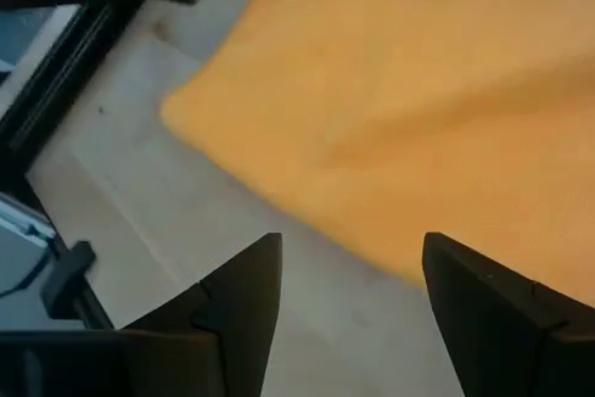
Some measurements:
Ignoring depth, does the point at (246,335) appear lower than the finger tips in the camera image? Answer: yes
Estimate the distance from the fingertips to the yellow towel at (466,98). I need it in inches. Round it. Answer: 5
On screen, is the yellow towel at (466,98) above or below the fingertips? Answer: above
